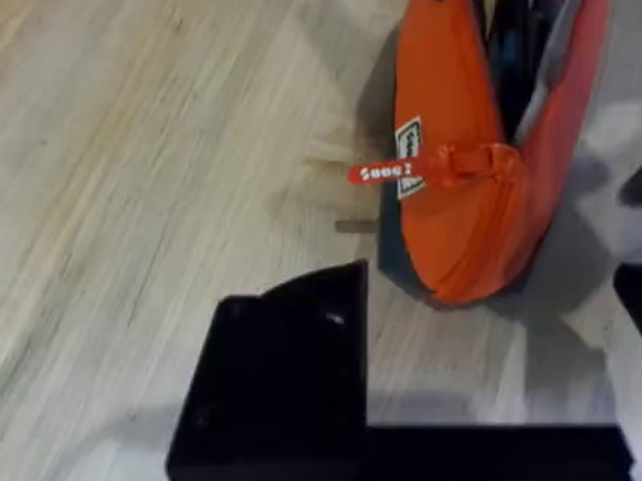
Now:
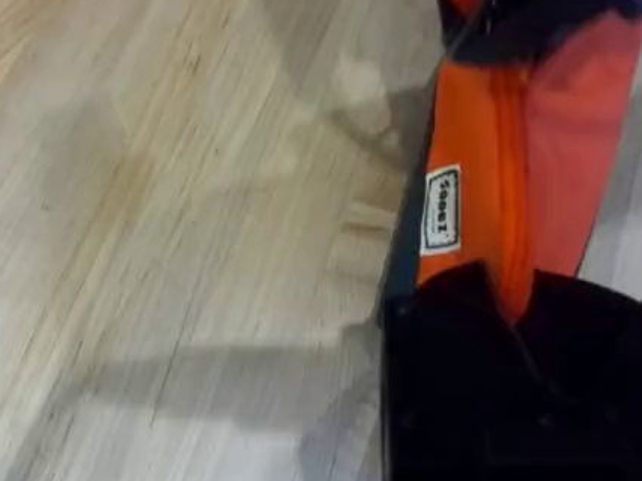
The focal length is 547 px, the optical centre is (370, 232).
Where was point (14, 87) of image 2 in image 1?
[20, 44]
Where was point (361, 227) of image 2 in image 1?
[321, 162]
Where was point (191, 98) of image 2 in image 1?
[173, 53]
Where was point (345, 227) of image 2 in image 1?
[306, 161]
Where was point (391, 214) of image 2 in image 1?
[349, 151]
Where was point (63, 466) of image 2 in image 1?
[51, 357]
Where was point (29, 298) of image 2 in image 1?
[26, 217]
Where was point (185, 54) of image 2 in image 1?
[169, 17]
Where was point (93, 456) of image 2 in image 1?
[78, 349]
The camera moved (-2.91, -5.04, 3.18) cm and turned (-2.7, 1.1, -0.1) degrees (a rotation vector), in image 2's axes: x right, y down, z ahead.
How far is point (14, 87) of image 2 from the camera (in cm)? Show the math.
Same point in image 1: (20, 44)
Lens distortion: small
Corrected for the turn = (20, 44) rotated by (2.7, -1.1, 0.1) degrees = (-1, 11)
Parallax in y = 11 - 87 = -76 px
Pixels from centre = 11 - 232 = -221 px
Depth = (focal length * move down - pixels from centre * move ahead) / parallax = (547 * (-5.04) - (-221) * 3.18) / (-76) = (-2756.88 - (-702.78)) / (-76) = -2054.1 / (-76) = 27.0 cm
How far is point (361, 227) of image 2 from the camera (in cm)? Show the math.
Same point in image 1: (321, 162)
Lens distortion: small
Corrected for the turn = (321, 162) rotated by (2.7, -1.1, 0.1) degrees = (310, 135)
Parallax in y = 135 - 227 = -92 px
Pixels from centre = 135 - 232 = -97 px
Depth = (focal length * move down - pixels from centre * move ahead) / parallax = (547 * (-5.04) - (-97) * 3.18) / (-92) = (-2756.88 - (-308.46)) / (-92) = -2448.42 / (-92) = 26.6 cm
